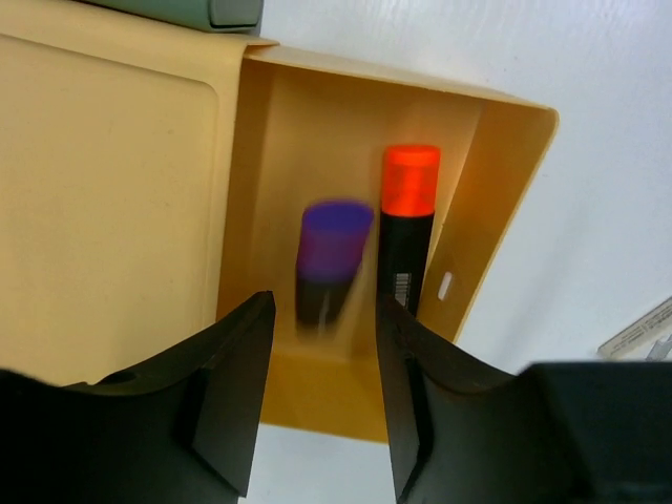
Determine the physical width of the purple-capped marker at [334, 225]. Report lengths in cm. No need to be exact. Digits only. 3
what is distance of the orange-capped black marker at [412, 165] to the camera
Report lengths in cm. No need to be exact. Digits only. 19
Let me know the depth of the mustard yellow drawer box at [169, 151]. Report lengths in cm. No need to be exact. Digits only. 14
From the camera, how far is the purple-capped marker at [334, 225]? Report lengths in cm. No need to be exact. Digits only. 22
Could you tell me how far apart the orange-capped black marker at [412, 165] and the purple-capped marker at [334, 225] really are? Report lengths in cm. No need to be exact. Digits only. 5
